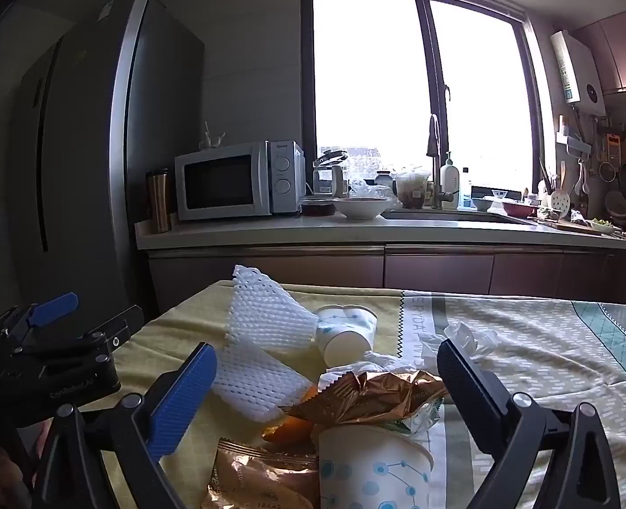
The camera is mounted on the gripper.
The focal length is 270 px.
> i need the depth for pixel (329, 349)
About 26.5 centimetres from the camera.
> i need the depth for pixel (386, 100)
About 119.7 centimetres from the camera.
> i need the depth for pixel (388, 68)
About 114.7 centimetres from the camera.
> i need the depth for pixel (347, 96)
About 121.5 centimetres from the camera.
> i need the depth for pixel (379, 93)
About 119.0 centimetres from the camera.
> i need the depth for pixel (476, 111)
About 115.5 centimetres from the camera.
